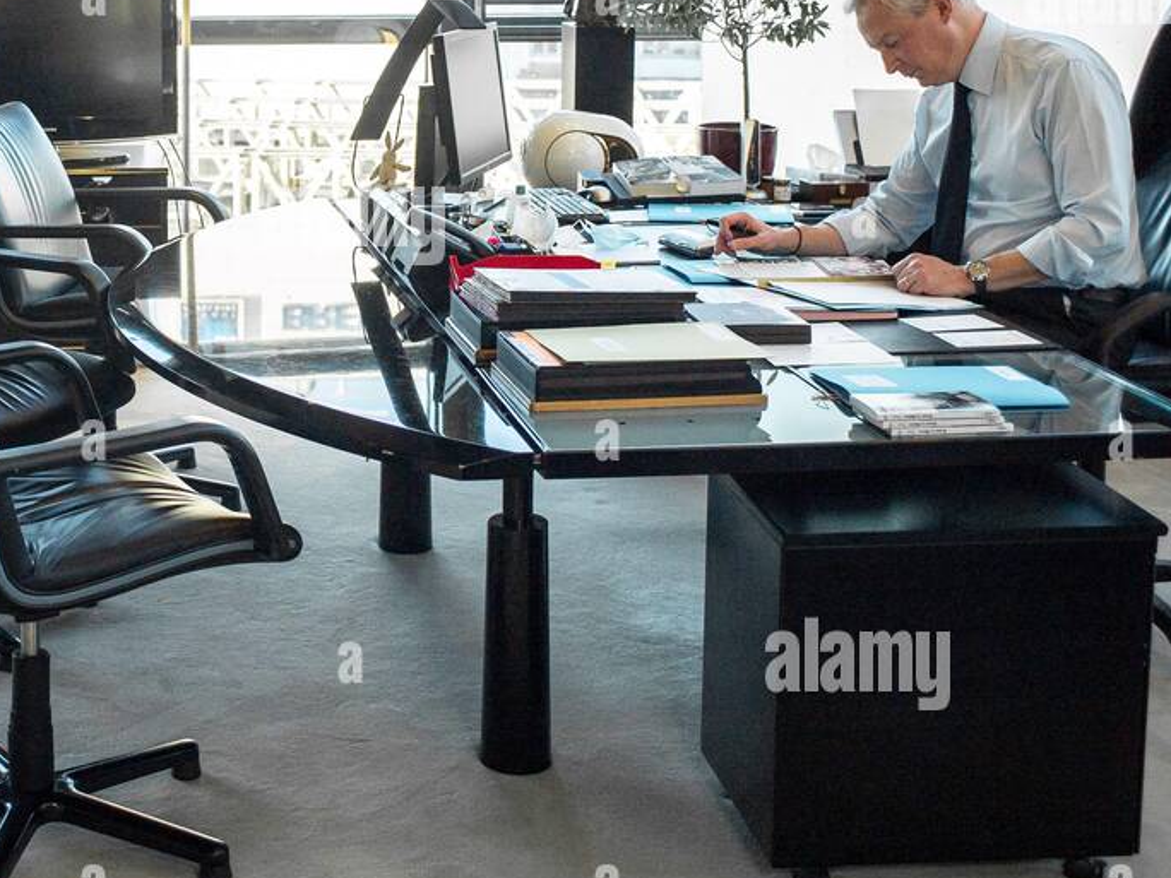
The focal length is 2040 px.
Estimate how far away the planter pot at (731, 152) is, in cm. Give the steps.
Endpoints: (699, 149), (777, 149)
Physical size ≈ 21.5 cm
Size in pixels = 777 − 699 = 78 px
Depth = focal length × physical size / size in pixels = 2040 × 21.5 / 78 = 562.3 cm
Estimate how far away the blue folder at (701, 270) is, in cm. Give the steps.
Endpoints: (669, 273), (743, 283)
Physical size ≈ 13.8 cm
Size in pixels = √((743 − 669)² + (283 − 273)²) = 75 px
Depth = focal length × physical size / size in pixels = 2040 × 13.8 / 75 = 375.4 cm
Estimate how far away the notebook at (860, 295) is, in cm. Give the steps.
Endpoints: (775, 293), (974, 302)
Physical size ≈ 34.7 cm
Size in pixels = √((974 − 775)² + (302 − 293)²) = 199 px
Depth = focal length × physical size / size in pixels = 2040 × 34.7 / 199 = 355.7 cm
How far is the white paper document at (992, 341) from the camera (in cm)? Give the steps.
Endpoints: (942, 341), (1039, 339)
Physical size ≈ 15.3 cm
Size in pixels = √((1039 − 942)² + (341 − 339)²) = 97 px
Depth = focal length × physical size / size in pixels = 2040 × 15.3 / 97 = 321.8 cm
